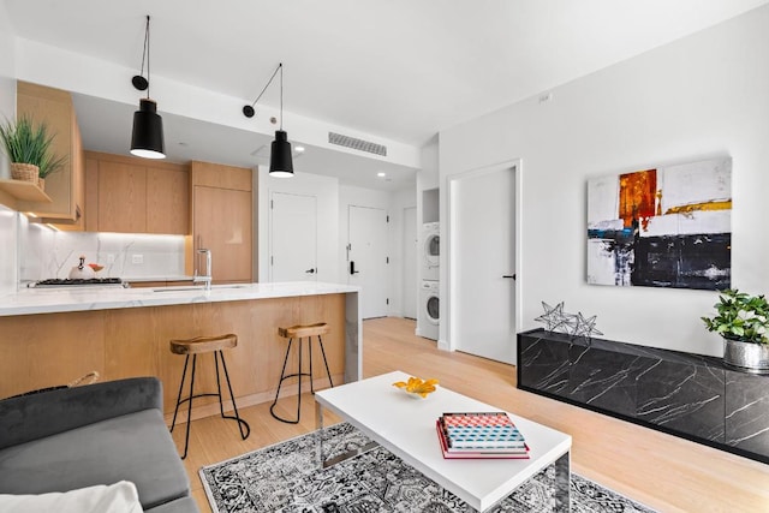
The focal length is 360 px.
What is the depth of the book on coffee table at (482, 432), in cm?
140.6
